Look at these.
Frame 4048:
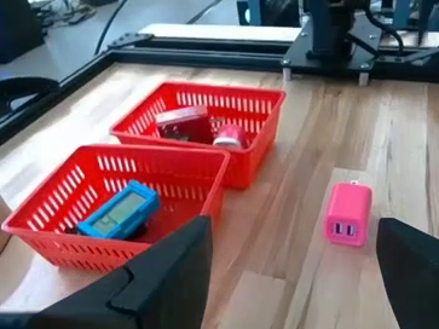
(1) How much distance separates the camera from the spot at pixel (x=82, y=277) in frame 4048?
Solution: ~329 mm
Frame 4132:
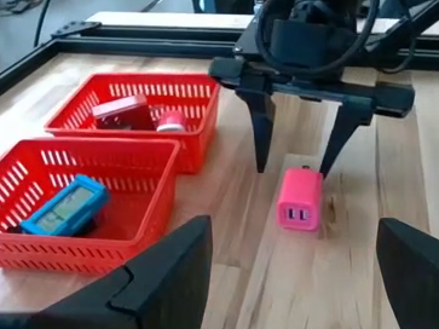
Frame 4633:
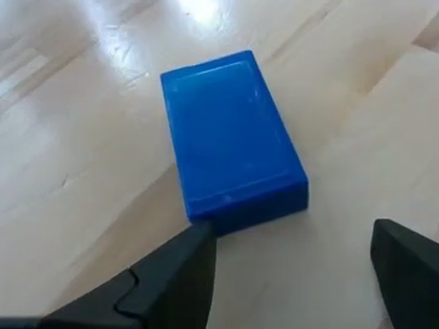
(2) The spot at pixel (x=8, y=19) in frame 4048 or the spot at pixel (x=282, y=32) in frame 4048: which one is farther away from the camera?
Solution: The spot at pixel (x=8, y=19) in frame 4048
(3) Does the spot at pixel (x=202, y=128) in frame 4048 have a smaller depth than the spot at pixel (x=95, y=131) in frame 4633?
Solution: Nope
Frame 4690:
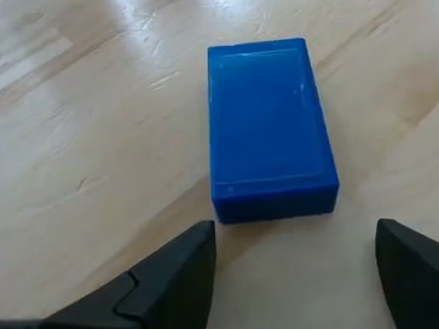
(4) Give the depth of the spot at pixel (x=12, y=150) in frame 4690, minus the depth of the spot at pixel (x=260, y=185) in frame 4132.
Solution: -228 mm
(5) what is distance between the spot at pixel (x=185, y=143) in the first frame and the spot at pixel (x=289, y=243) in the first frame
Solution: ~129 mm
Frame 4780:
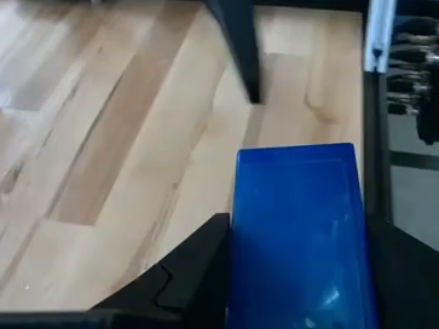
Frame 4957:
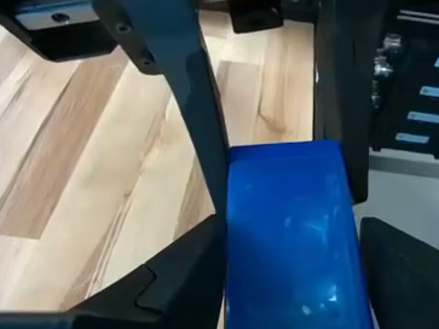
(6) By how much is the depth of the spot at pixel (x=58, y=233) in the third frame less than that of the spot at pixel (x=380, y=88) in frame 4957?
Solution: 357 mm
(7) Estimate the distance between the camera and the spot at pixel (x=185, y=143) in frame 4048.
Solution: ~361 mm
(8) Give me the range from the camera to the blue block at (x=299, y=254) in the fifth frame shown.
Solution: ~90 mm
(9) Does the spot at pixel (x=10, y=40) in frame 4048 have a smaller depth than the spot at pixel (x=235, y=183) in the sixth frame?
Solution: Nope
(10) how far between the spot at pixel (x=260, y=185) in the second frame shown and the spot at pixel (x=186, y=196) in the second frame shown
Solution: ~70 mm
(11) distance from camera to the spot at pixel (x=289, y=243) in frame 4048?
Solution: ~324 mm
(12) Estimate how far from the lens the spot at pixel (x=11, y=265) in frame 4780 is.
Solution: ~267 mm
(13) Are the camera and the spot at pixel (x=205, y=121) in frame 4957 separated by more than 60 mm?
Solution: Yep
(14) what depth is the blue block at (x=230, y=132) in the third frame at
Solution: ~121 mm
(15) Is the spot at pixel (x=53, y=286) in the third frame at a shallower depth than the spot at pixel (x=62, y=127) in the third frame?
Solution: Yep
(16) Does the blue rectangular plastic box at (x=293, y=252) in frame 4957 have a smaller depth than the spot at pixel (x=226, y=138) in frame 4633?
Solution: Yep
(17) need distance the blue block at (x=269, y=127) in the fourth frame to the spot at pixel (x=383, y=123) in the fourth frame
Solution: ~41 mm
